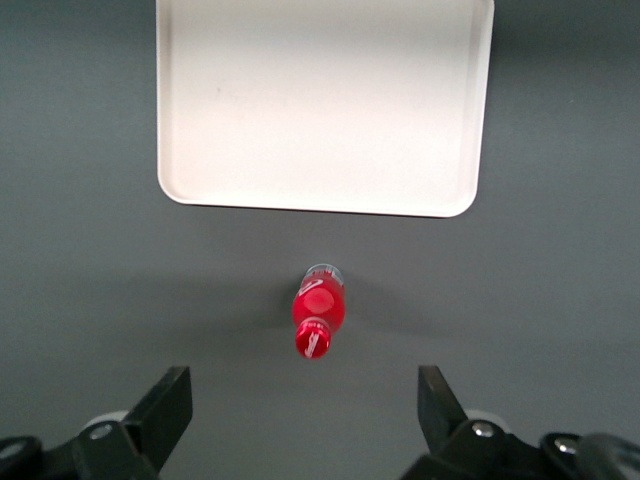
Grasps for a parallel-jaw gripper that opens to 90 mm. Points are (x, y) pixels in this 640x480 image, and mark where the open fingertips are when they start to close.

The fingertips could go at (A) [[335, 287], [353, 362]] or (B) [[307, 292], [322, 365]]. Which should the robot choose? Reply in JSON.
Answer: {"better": "B", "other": "slips"}

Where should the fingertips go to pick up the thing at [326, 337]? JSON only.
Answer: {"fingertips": [[287, 317], [343, 324]]}

